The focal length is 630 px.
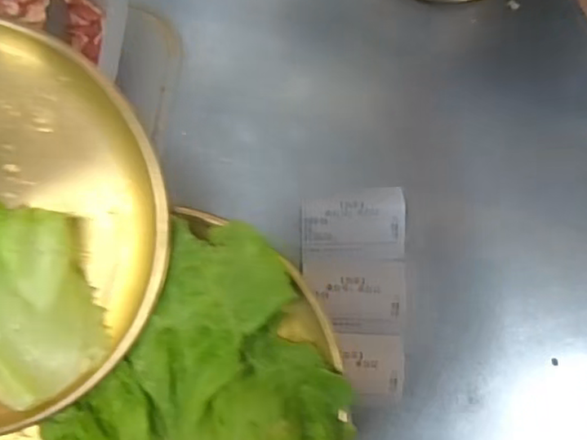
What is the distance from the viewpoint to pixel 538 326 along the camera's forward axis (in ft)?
1.634

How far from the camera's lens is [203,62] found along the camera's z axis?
1.582 feet

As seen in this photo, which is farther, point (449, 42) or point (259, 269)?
point (449, 42)

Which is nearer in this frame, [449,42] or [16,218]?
[16,218]

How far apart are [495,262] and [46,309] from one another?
1.188ft

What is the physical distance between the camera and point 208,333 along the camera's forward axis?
26.0cm

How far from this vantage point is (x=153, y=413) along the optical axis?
25.8cm

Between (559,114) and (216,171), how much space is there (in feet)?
0.899

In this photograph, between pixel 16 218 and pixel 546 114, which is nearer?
pixel 16 218

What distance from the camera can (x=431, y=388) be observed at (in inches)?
18.72

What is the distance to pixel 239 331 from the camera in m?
0.257

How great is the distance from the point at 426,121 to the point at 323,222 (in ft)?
0.382

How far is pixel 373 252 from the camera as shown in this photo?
474mm

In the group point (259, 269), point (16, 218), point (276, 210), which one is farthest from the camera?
point (276, 210)

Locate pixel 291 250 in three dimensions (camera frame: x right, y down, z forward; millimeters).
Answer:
(-1, 23, 465)

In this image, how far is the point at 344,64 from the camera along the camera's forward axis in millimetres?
493

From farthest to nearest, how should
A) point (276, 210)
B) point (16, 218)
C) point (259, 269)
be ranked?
point (276, 210)
point (259, 269)
point (16, 218)

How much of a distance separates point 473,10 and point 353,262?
227 millimetres

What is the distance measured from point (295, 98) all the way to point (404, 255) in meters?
0.146

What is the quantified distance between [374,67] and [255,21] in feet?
0.318

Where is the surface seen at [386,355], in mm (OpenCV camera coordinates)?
(70, 102, 466)

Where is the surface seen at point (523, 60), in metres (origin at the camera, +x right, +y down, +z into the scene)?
(0.184, -0.127, 0.511)

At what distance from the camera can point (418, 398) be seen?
1.552 ft
